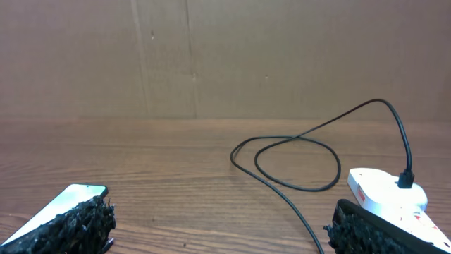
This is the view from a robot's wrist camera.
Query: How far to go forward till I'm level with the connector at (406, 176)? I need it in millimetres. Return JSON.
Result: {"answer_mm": 172}
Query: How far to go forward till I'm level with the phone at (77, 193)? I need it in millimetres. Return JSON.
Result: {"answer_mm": 220}
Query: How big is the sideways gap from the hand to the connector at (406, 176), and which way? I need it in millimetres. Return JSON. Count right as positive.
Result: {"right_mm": 238}
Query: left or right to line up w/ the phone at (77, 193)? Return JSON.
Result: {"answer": "left"}
